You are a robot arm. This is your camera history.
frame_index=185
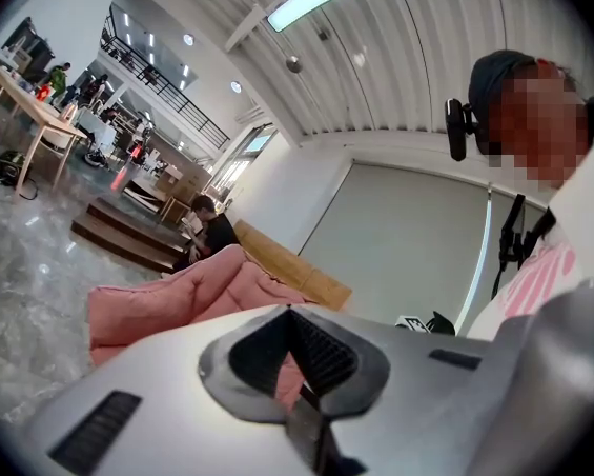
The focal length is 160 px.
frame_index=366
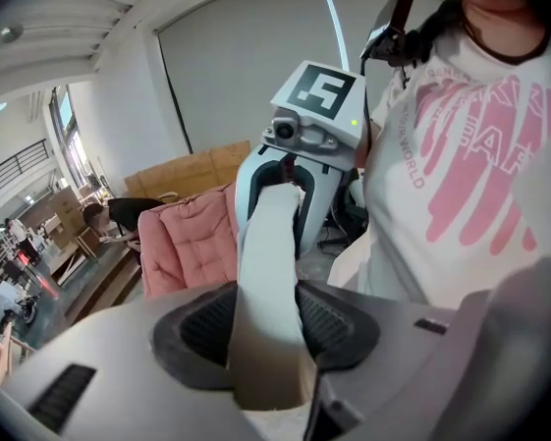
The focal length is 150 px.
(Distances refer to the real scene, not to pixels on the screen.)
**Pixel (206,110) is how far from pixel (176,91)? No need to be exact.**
approx 0.4m

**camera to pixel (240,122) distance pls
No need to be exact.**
Roughly 1.2m from the viewpoint.

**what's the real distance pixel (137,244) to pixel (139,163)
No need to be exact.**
Around 1.1m.

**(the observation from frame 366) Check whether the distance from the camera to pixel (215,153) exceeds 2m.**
No

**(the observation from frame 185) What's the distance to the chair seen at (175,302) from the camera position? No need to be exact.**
0.5m or so.

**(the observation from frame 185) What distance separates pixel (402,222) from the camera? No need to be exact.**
I'd say 1.4m.

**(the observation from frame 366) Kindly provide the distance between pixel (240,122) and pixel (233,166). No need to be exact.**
approx 0.4m

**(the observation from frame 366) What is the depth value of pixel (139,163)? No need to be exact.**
Approximately 1.3m.

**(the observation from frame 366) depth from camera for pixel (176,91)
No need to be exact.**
Close to 1.0m.

